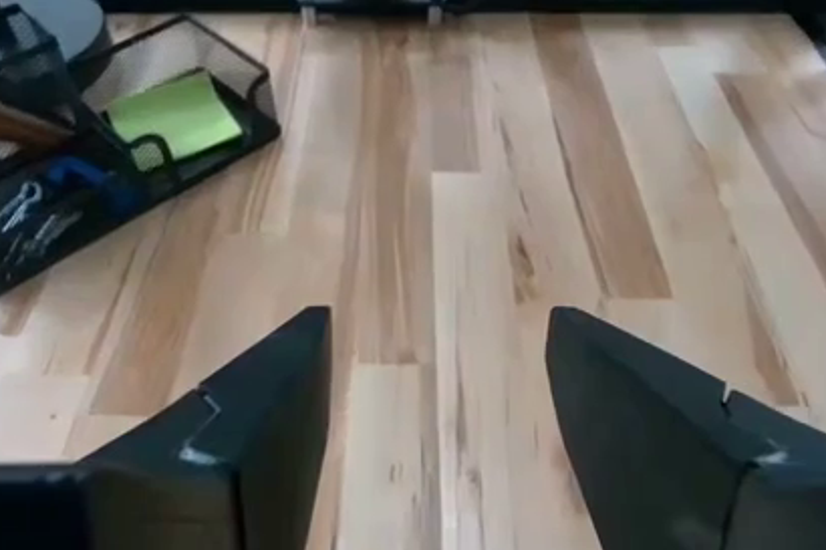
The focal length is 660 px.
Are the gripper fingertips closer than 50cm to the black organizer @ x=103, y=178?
yes

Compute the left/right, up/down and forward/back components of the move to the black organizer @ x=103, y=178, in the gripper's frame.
18.7cm to the left, 5.2cm down and 28.5cm forward

